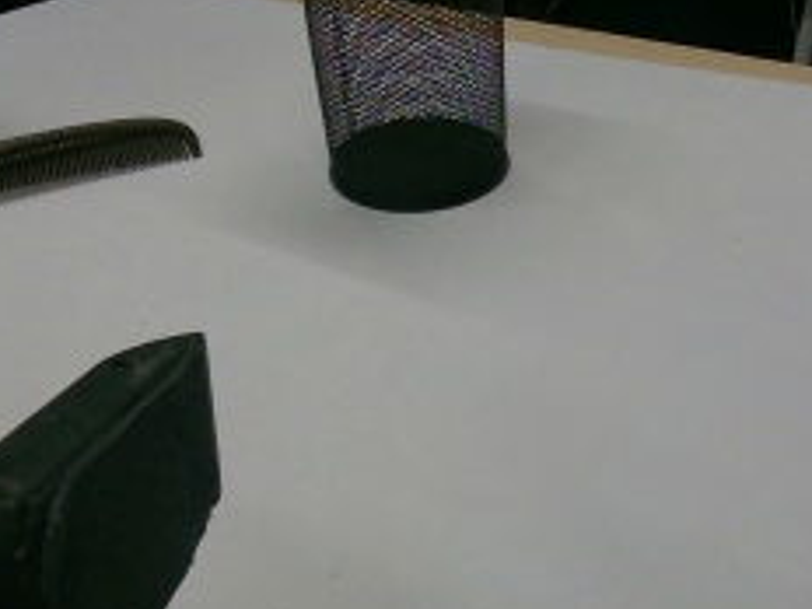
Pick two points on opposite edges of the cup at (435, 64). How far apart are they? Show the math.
Physical span ≈ 7.6 cm
Opposite edges: (313, 64), (502, 64)
Span in the image = 502 - 313 = 189 px
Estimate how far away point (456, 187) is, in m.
0.33
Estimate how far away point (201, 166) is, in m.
0.36
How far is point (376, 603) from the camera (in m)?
0.18
